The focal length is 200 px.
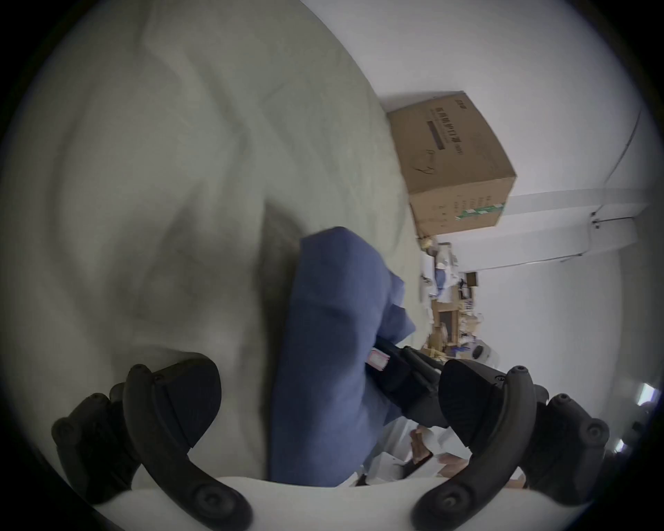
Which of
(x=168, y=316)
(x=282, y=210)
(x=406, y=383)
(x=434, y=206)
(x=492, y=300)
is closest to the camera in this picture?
(x=168, y=316)

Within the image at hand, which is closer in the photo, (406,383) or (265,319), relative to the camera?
(265,319)

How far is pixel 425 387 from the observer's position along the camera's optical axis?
0.448 feet

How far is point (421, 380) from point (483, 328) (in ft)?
9.846

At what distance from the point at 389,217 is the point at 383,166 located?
0.485 feet

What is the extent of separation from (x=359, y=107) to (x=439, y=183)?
0.473 metres

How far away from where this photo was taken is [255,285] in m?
0.106

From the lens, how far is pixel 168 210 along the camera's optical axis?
0.065 meters

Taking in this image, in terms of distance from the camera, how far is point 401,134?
0.790m

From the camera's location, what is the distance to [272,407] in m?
0.098

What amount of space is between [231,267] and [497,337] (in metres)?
3.257

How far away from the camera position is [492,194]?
625 mm

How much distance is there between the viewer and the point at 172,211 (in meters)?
0.067

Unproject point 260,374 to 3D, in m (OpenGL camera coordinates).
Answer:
(-0.042, -0.063, -0.099)

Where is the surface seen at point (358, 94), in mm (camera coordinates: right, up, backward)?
(68, 453, -386)

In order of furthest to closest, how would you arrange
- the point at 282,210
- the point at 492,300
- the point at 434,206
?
1. the point at 492,300
2. the point at 434,206
3. the point at 282,210

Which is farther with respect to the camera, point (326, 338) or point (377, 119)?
point (377, 119)

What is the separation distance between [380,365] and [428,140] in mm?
949

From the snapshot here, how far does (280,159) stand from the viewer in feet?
0.429

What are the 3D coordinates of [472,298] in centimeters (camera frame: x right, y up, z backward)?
(199.7, -45.4, -233.9)

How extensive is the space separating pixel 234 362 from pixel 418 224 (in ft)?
3.509

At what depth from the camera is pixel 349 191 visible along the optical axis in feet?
0.744

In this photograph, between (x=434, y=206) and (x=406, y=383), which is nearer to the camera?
(x=406, y=383)
